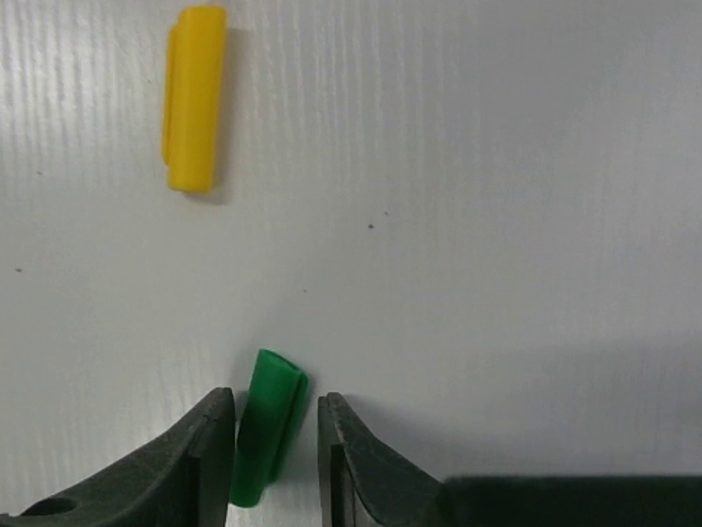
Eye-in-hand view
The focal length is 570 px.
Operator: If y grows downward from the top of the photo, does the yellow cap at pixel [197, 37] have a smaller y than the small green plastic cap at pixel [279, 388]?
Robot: yes
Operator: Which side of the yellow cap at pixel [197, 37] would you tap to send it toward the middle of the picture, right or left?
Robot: left
